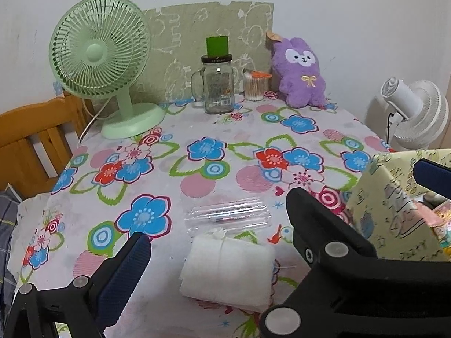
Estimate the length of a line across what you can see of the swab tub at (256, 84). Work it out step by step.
Actual span: about 6.6 cm
Opposite edges: (243, 84), (267, 88)
Span in pixels = sqrt((267 - 243)^2 + (88 - 84)^2) = 24 px
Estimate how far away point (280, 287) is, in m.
0.21
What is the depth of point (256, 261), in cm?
20.9
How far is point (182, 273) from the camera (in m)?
0.20
